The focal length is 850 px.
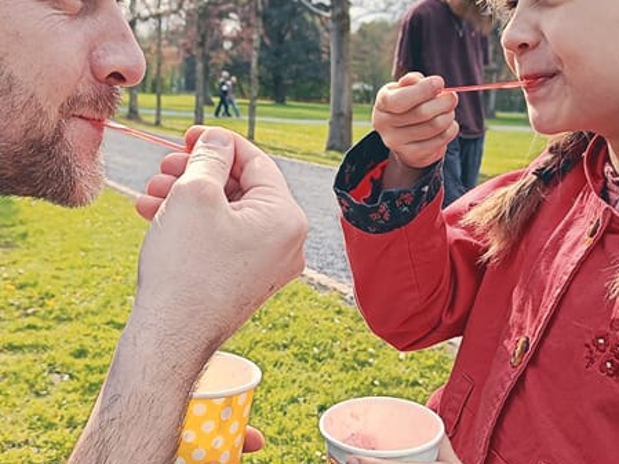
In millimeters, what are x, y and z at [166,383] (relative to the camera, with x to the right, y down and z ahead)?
(-232, 242, 1384)

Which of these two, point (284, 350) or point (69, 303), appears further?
point (69, 303)

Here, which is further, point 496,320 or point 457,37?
point 457,37

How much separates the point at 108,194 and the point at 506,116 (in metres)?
39.9

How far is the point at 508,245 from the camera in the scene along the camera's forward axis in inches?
78.2

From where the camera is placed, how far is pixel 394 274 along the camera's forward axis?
2.00 m

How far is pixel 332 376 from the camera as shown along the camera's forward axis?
16.5ft

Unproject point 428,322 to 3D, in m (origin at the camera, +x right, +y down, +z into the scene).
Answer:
(0.29, 0.22, 2.10)

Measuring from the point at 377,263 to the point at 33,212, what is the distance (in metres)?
9.27

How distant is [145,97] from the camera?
46584 mm

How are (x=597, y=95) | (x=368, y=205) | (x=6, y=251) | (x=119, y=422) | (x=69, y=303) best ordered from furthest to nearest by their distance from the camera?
(x=6, y=251), (x=69, y=303), (x=368, y=205), (x=597, y=95), (x=119, y=422)

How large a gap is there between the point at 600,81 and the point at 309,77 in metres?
48.5

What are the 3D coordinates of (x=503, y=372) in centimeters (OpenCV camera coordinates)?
(39, 28, 176)

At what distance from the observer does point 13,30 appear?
1632 mm

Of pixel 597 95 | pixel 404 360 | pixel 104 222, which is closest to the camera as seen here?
pixel 597 95

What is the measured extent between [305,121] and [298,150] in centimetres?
1404

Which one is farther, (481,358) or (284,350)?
(284,350)

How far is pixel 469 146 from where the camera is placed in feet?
22.4

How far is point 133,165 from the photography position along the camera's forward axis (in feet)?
49.0

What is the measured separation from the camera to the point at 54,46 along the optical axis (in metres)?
1.66

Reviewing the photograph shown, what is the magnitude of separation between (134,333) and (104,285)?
5.81 m

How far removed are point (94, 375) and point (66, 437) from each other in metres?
0.80

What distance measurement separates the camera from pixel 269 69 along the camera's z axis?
159 feet
